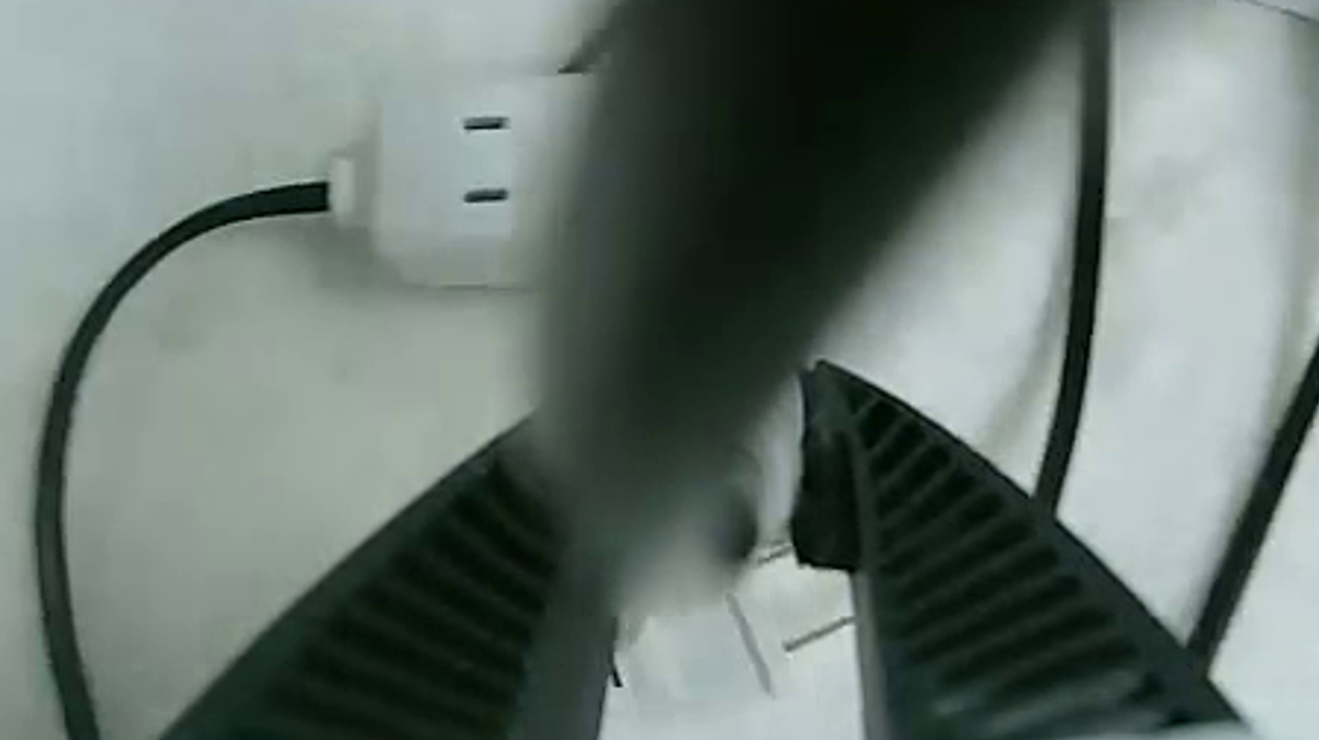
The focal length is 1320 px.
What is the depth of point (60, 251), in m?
0.208
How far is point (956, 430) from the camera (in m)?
0.210
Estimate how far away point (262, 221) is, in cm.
21.2
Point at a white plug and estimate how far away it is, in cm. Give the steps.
Location: (453, 180)
Endpoints: (458, 89), (458, 286)
Size in pixels = 286 - 89 = 197 px
Actual size ≈ 3.2 cm
Depth = focal length · actual size / size in pixels = 1320 · 3.2 / 197 = 21.4 cm
